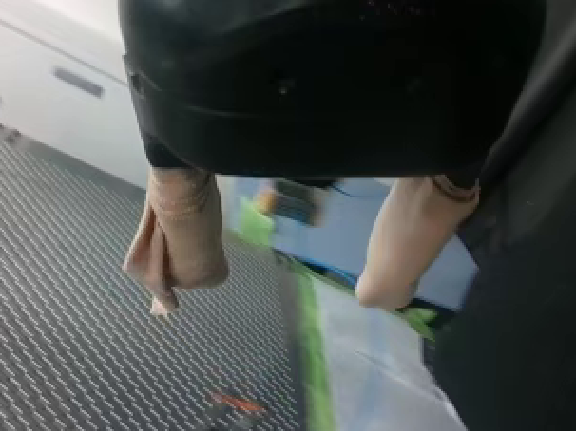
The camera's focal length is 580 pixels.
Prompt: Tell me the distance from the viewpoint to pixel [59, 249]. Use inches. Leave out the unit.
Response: 29.1

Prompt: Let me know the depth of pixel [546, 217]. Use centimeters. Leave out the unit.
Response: 102.2

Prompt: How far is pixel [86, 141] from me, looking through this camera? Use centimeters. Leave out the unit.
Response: 137.9

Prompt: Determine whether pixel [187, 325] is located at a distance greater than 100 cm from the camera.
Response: no

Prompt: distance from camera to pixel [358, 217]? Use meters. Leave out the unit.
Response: 1.360

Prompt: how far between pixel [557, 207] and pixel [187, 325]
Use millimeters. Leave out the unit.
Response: 666

